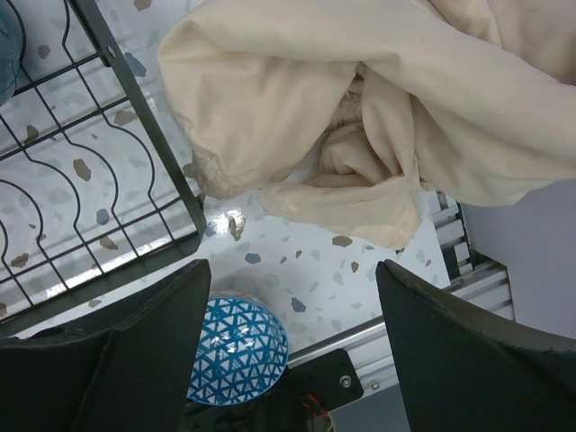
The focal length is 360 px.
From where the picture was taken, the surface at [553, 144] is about 18.5 cm away.
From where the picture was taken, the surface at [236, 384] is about 35.7 cm away.
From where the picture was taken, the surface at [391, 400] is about 42.4 cm away.
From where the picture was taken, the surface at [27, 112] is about 29.5 cm away.
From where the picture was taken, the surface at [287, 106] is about 25.0 cm away.
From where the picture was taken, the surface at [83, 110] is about 30.0 cm away.
